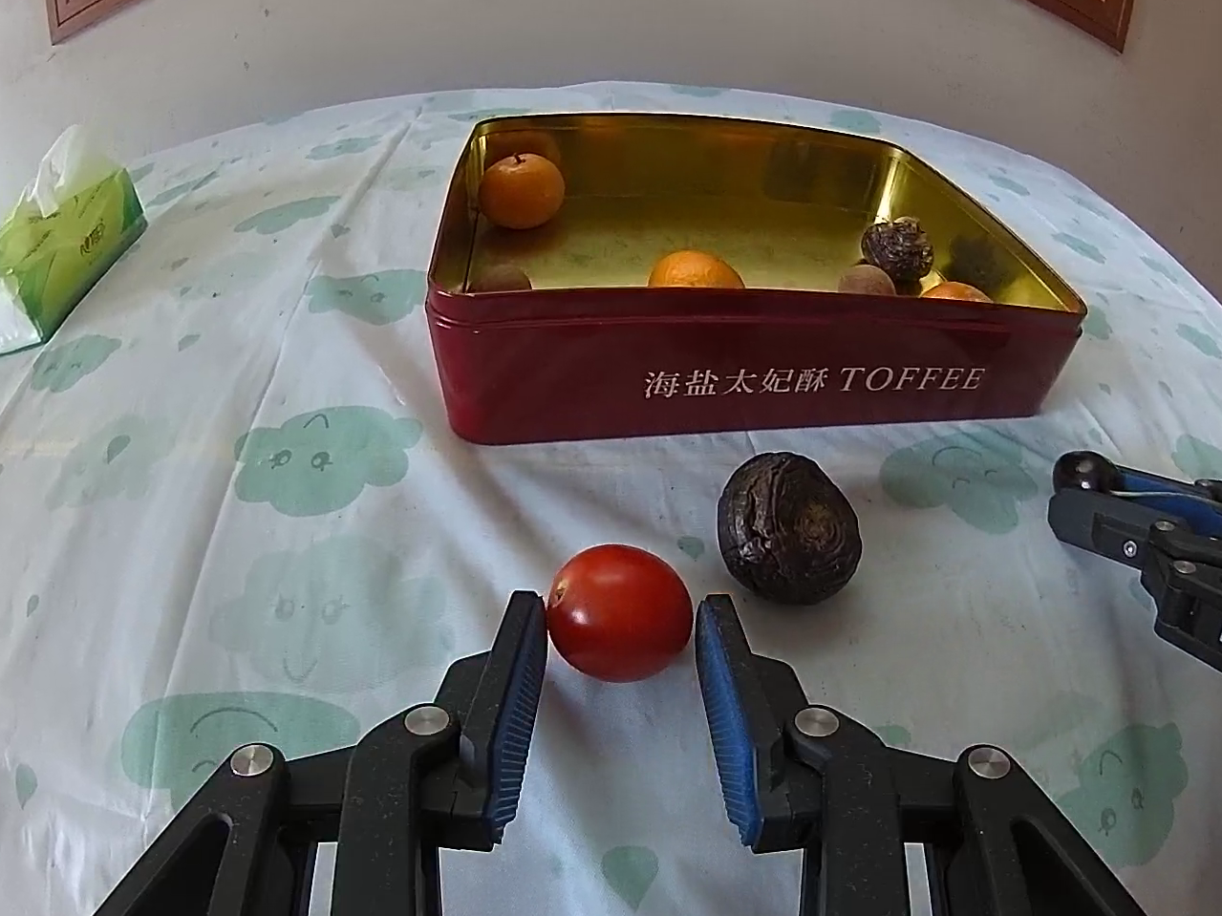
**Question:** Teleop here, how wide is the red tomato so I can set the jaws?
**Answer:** 1.1 in

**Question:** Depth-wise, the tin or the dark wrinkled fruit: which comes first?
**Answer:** the dark wrinkled fruit

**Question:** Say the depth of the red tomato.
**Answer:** 4.1 in

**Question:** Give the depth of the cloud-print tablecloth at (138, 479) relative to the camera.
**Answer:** 6.1 in

